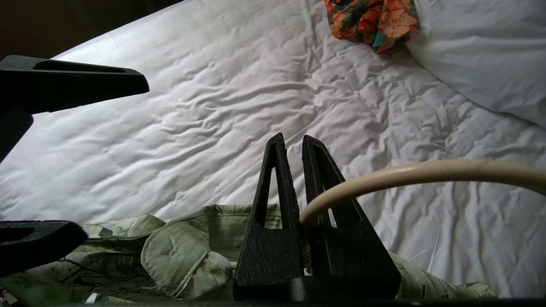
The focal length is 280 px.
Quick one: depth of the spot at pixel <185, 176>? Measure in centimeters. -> approx. 59.1 centimeters
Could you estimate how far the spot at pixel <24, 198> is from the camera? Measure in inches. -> approx. 21.3 inches
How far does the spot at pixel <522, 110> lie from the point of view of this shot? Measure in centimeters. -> approx. 69.2 centimeters
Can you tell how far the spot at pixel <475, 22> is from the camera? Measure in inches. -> approx. 26.2 inches
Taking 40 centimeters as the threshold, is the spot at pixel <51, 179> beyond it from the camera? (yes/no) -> yes
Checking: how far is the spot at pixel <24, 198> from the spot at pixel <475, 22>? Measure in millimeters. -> approx. 1087 millimeters
